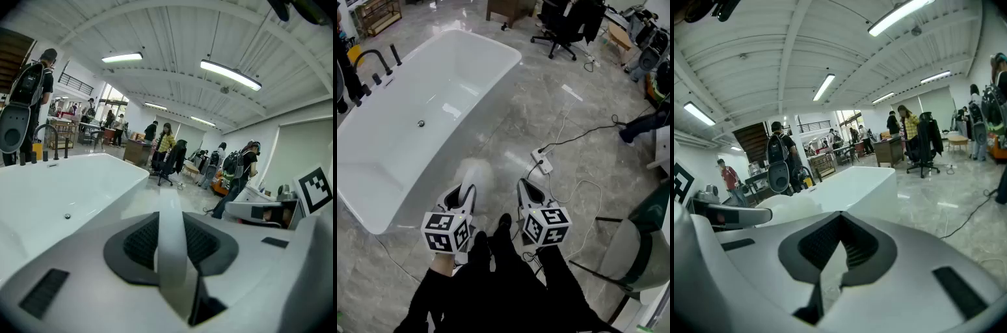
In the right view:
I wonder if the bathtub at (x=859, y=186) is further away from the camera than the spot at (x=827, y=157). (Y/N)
N

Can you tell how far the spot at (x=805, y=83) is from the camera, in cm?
209.8

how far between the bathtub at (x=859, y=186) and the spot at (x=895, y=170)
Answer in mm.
1384

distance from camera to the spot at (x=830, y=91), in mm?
2888

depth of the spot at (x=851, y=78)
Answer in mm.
2235

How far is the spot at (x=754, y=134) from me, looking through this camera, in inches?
122.5

